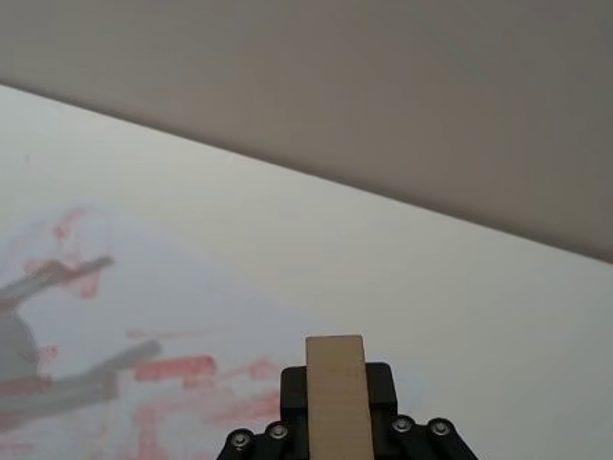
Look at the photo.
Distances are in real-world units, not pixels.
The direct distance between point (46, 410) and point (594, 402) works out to 27.8 cm.
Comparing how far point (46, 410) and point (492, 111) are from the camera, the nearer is point (46, 410).
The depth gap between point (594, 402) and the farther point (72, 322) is 4.7 cm.
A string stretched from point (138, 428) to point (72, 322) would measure 8.8 cm.
